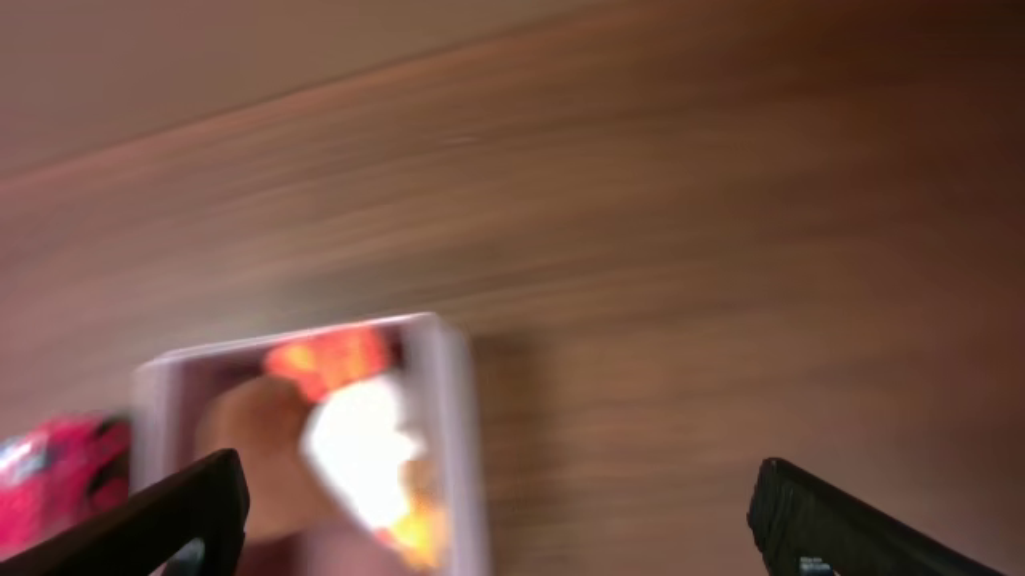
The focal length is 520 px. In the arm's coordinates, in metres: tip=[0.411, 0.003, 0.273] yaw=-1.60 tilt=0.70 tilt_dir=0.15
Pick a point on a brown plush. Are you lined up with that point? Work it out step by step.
Brown plush: pixel (253, 418)
Where the gripper would land if lowered vertically: (570, 437)
Offset right in the picture ~ -0.196 m
Offset up in the picture ~ 0.012 m
Picture right, in the arm's axes = (cos(yaw), sin(yaw)) = (cos(-1.60), sin(-1.60)) = (-0.029, -1.000)
Picture up, in the arm's axes = (-sin(yaw), cos(yaw)) = (1.000, -0.029)
Move = offset right * picture right + offset up * picture up = -0.196 * (-0.029, -1.000) + 0.012 * (1.000, -0.029) = (0.018, 0.196) m
Goal = tip + move = (0.411, 0.003) + (0.018, 0.196) = (0.429, 0.199) m
Distance to move = sqrt(0.018**2 + 0.196**2) = 0.197 m
Lined up (within 0.02 m)? 0.197 >= 0.02, so no
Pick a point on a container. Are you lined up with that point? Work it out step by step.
Container: pixel (189, 375)
Where the gripper would land if lowered vertically: (570, 437)
Offset right in the picture ~ -0.259 m
Offset up in the picture ~ 0.040 m
Picture right, in the arm's axes = (cos(yaw), sin(yaw)) = (cos(-1.60), sin(-1.60)) = (-0.029, -1.000)
Picture up, in the arm's axes = (-sin(yaw), cos(yaw)) = (1.000, -0.029)
Move = offset right * picture right + offset up * picture up = -0.259 * (-0.029, -1.000) + 0.040 * (1.000, -0.029) = (0.048, 0.258) m
Goal = tip + move = (0.411, 0.003) + (0.048, 0.258) = (0.459, 0.261) m
Distance to move = sqrt(0.048**2 + 0.258**2) = 0.262 m
Lined up (within 0.02 m)? 0.262 >= 0.02, so no
